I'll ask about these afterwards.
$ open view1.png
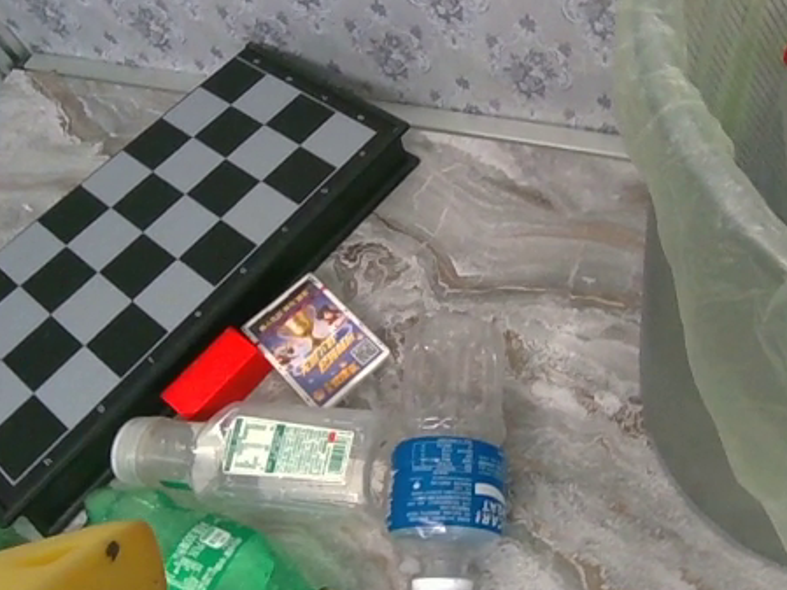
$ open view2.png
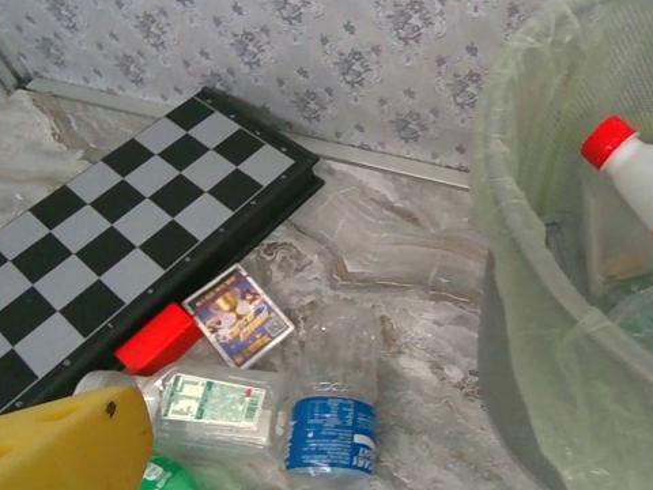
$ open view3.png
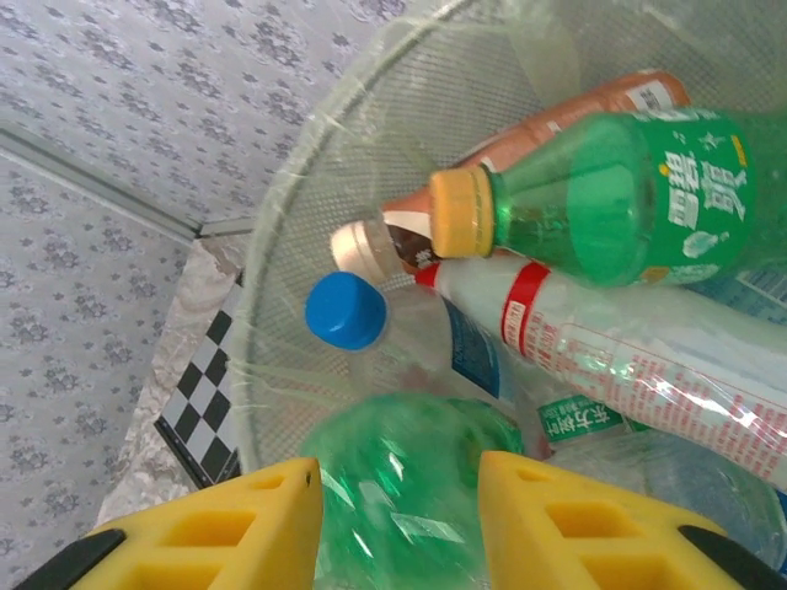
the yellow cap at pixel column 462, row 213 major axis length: 2.9 cm
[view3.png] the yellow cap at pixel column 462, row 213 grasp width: 2.0 cm
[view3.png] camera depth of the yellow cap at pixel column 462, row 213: 15.8 cm
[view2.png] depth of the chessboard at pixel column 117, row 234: 48.4 cm
